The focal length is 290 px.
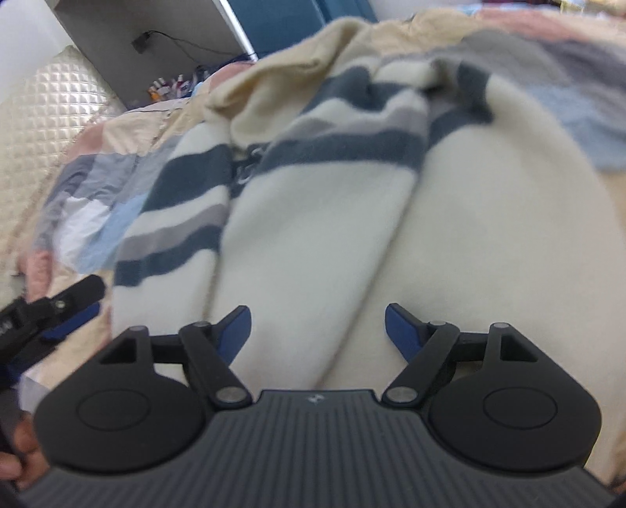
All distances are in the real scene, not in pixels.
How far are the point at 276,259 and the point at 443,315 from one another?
0.419ft

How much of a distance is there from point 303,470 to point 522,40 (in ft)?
1.630

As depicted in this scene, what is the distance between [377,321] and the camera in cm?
17.5

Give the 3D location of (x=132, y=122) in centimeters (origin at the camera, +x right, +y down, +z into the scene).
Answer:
(-51.3, -33.4, 64.0)

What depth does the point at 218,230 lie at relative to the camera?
0.872 ft

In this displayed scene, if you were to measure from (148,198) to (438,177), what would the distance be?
1.091ft

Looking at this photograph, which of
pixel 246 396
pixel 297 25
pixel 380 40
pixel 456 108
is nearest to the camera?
pixel 246 396

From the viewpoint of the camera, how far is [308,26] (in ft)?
3.341

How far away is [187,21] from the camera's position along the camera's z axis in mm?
981

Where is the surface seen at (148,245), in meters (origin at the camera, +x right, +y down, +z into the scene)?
(-0.190, 0.003, 0.289)

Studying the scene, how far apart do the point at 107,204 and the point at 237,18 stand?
1078 mm

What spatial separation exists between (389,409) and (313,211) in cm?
18.6

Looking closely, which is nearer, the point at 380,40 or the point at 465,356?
the point at 465,356

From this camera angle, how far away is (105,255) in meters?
0.400

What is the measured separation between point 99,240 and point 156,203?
0.273 metres

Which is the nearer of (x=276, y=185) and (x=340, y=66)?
(x=276, y=185)

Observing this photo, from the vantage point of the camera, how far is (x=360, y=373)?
6.38 inches

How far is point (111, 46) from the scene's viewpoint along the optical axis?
850 millimetres

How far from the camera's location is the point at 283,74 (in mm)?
332

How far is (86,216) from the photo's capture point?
0.494 metres

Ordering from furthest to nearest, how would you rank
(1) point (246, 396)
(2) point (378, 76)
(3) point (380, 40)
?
1. (3) point (380, 40)
2. (2) point (378, 76)
3. (1) point (246, 396)

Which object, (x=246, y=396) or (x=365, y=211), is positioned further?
(x=365, y=211)

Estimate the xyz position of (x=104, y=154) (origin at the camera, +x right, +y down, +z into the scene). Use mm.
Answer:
(-570, -237, 599)
